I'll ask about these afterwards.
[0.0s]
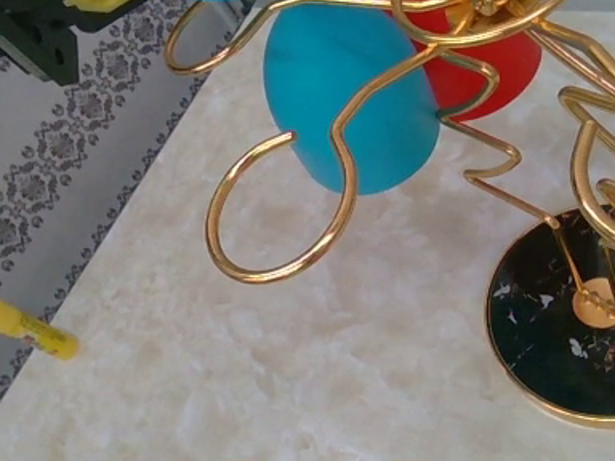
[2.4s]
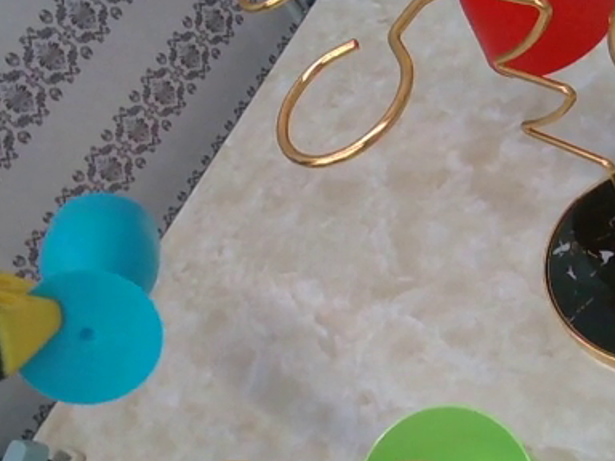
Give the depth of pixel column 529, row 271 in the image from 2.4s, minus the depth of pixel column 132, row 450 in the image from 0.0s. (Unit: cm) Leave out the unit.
-8.2

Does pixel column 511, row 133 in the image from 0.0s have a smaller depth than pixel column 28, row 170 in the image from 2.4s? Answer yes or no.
Yes

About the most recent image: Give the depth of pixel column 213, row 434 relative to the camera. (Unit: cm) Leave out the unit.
56.1

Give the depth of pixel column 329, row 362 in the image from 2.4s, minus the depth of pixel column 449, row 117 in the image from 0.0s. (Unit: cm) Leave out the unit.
20.8

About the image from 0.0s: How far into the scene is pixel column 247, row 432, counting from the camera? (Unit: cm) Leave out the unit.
50.8

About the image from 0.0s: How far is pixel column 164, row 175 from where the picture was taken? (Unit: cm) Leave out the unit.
74.0

